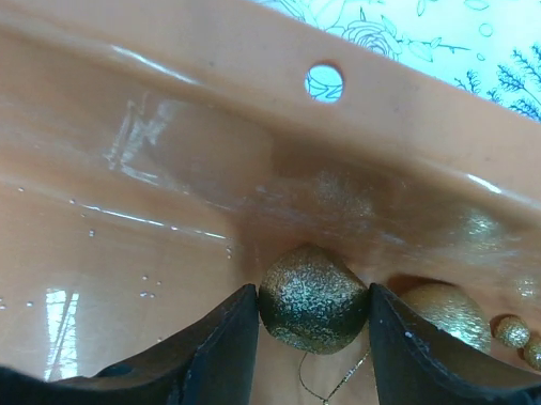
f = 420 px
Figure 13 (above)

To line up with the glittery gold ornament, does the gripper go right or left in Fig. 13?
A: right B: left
A: right

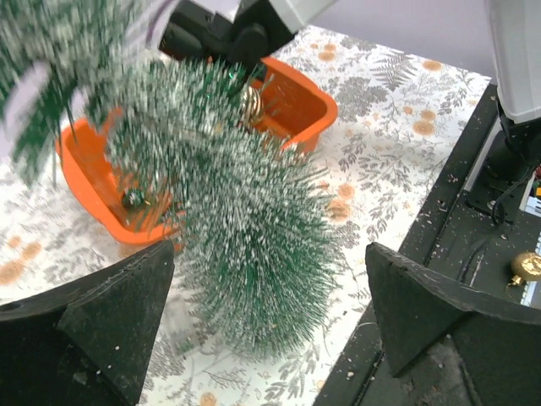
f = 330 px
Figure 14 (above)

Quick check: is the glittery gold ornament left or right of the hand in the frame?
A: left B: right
B: right

